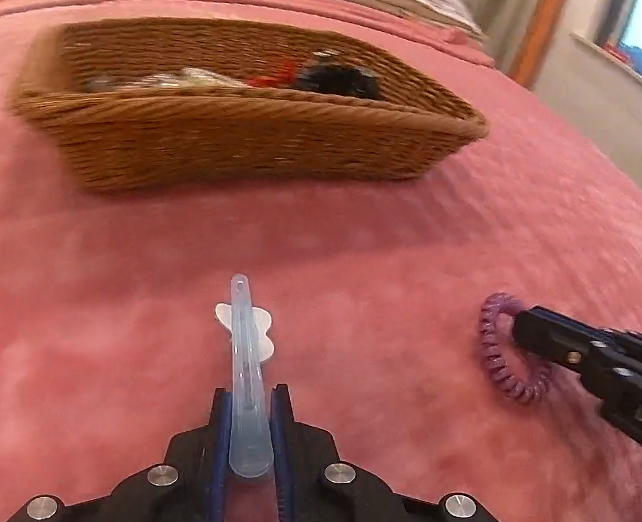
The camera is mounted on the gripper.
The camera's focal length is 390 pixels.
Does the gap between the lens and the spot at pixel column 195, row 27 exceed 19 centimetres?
yes
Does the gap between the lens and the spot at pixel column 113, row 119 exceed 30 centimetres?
no
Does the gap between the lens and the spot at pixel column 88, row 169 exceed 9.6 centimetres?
yes
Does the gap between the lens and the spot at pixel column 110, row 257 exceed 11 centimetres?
yes
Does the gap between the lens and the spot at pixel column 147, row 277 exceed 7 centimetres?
yes
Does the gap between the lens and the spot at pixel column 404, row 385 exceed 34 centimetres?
no
